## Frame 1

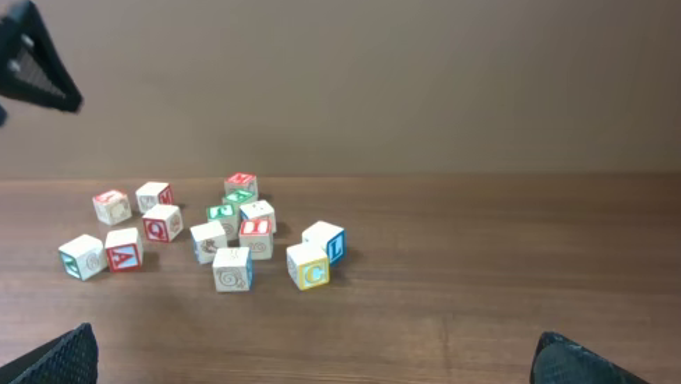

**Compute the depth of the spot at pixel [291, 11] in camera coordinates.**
54.6 cm

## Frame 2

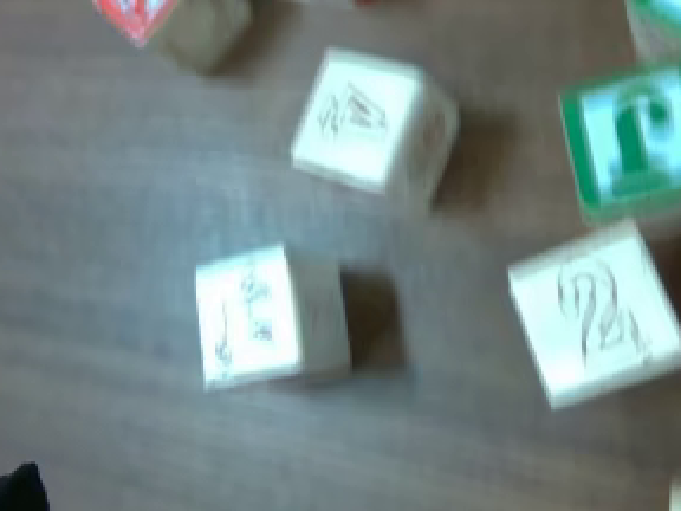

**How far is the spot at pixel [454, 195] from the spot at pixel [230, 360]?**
7.4 cm

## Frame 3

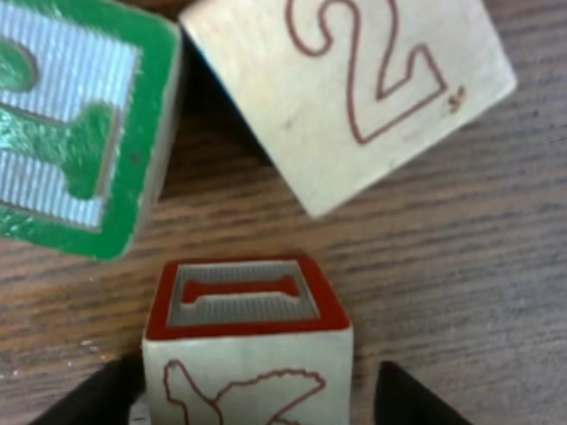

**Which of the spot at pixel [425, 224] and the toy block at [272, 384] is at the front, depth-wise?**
the toy block at [272, 384]

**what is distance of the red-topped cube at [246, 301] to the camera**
7.7 cm

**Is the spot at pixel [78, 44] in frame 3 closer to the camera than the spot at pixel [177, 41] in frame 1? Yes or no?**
yes

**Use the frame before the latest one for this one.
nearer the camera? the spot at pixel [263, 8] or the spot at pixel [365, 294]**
the spot at pixel [365, 294]

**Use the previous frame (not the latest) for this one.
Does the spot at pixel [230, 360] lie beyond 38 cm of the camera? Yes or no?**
no

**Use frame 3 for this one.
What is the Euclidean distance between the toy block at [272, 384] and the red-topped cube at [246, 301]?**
1.4 cm

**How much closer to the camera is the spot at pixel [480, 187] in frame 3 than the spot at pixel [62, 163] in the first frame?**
55.1 cm

